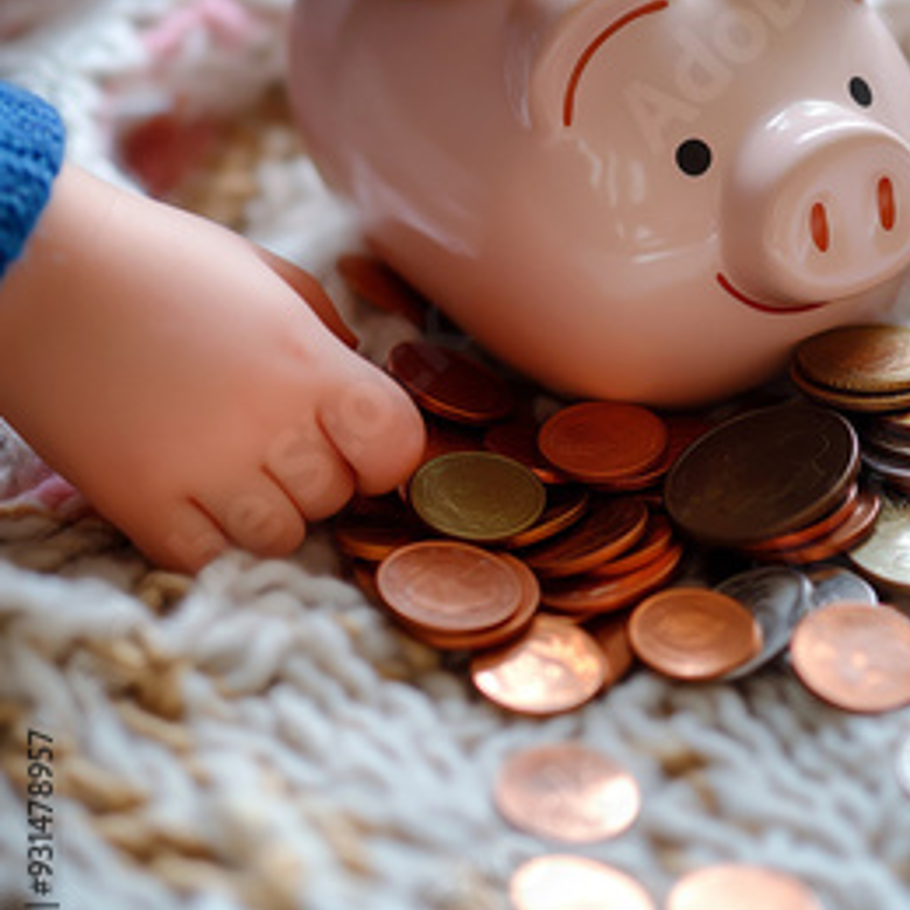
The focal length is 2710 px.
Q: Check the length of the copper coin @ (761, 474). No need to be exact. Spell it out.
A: Three centimetres.
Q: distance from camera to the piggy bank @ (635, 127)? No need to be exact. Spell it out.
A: Forty-three centimetres.
